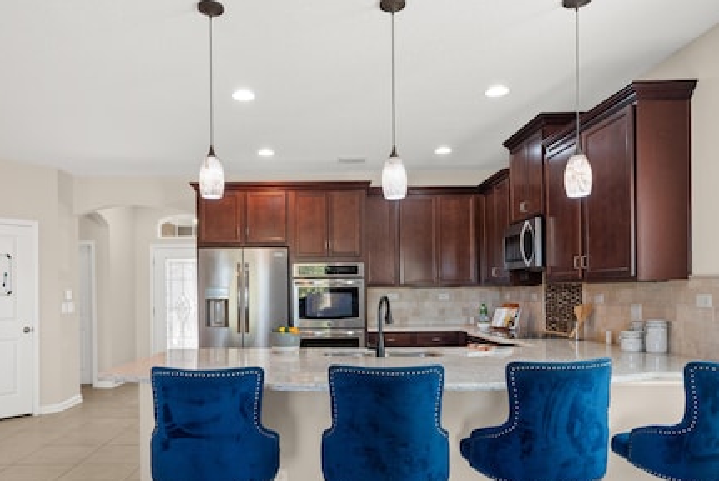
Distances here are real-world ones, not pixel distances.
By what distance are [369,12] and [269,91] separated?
3.66 ft

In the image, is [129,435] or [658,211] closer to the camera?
[658,211]

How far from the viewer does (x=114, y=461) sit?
3.65 meters

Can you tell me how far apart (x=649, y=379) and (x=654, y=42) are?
1836 mm

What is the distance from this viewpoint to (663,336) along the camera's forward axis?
317 centimetres

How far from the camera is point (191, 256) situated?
694cm

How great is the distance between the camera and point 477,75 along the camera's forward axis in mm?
3447

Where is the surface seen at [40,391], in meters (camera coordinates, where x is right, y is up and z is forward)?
(-3.32, -1.57, 5.01)

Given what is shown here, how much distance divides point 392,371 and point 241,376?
1.89 ft

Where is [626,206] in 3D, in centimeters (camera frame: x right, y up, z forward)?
(145, 17, 303)

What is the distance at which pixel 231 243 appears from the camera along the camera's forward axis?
5.10 metres

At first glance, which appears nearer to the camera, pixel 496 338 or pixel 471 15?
pixel 471 15

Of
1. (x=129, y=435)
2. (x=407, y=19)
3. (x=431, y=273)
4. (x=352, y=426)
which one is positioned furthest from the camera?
(x=431, y=273)

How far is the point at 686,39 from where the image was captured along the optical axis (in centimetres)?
307

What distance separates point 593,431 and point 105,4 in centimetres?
275

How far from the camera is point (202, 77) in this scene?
3.26m

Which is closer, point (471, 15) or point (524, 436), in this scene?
point (524, 436)

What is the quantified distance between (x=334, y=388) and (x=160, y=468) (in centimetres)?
74

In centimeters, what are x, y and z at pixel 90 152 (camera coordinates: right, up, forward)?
(-252, 81, 473)

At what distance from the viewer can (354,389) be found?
1.85 metres

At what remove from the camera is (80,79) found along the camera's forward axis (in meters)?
3.18

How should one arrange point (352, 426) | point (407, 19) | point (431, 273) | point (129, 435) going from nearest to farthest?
point (352, 426) < point (407, 19) < point (129, 435) < point (431, 273)

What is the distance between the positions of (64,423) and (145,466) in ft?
9.26
